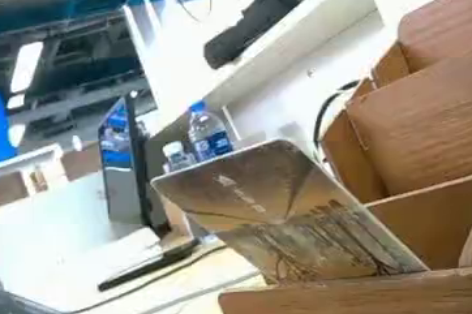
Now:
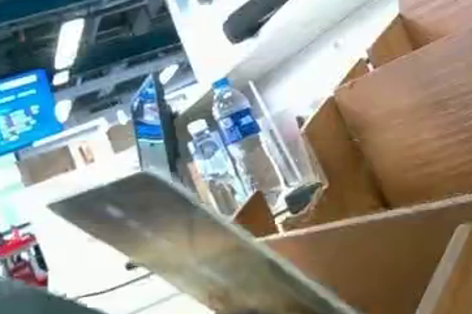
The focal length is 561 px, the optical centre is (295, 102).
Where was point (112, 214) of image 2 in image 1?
[222, 182]
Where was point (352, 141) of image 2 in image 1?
[362, 148]
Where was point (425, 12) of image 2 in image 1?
[422, 39]
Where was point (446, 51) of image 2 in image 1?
[448, 70]
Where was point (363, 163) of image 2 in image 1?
[370, 168]
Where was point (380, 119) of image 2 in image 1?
[388, 128]
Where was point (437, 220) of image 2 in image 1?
[469, 190]
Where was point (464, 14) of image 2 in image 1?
[456, 42]
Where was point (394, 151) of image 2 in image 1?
[401, 156]
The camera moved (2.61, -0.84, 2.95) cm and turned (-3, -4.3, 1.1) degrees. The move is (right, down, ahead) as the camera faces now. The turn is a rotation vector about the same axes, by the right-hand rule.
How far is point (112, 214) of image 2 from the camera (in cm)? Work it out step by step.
Match in image 1: (222, 182)
Lens distortion: small
Without the rotation = (222, 182) rotated by (3, 4.3, -1.1) degrees = (266, 153)
Disparity in x = 266 - 112 = 154 px
Pixels from centre = 266 - 295 = -29 px
Depth = (focal length · move right - pixels from centre · move ahead) / disparity = (561 · 2.61 - (-29) · 2.95) / 154 = (1464.21 - (-85.55)) / 154 = 1549.76 / 154 = 10.1 cm
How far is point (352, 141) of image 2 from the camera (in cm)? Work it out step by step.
Match in image 1: (362, 148)
Lens distortion: small
Without the rotation = (362, 148) rotated by (3, 4.3, -1.1) degrees = (406, 117)
Disparity in x = 406 - 352 = 54 px
Pixels from centre = 406 - 295 = 111 px
Depth = (focal length · move right - pixels from centre · move ahead) / disparity = (561 · 2.61 - 111 · 2.95) / 54 = (1464.21 - 327.45) / 54 = 1136.76 / 54 = 21.1 cm
